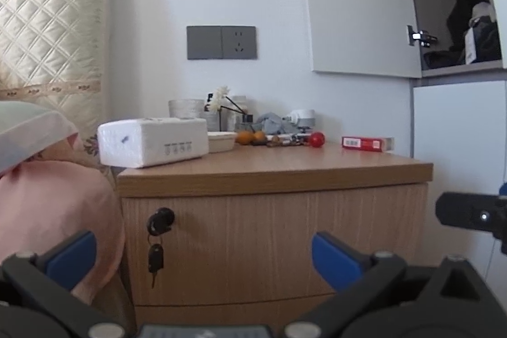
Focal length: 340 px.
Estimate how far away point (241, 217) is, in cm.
38.0
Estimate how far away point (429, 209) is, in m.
0.777
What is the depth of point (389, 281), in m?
0.074
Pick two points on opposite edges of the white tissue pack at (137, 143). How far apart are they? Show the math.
Real span ≈ 16.0 cm
Edges: (97, 147), (208, 137)
Apparent span = √((208 − 97)² + (147 − 137)²) = 111 px
